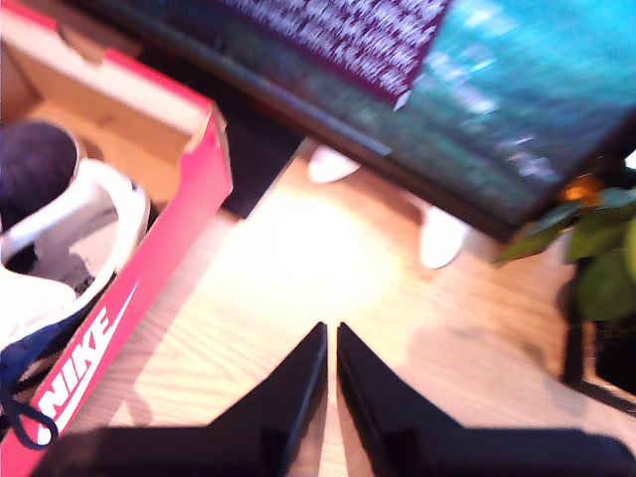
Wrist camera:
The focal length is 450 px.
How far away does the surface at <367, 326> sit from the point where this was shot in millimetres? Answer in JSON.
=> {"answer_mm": 380}
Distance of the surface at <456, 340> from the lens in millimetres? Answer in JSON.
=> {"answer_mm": 386}
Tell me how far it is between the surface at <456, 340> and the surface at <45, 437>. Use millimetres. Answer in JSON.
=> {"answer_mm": 300}
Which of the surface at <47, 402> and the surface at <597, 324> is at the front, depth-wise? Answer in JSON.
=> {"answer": "surface at <47, 402>"}
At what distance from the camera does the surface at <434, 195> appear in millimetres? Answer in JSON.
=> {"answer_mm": 300}
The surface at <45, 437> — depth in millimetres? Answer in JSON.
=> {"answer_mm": 248}
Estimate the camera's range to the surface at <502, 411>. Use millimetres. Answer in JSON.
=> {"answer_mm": 366}
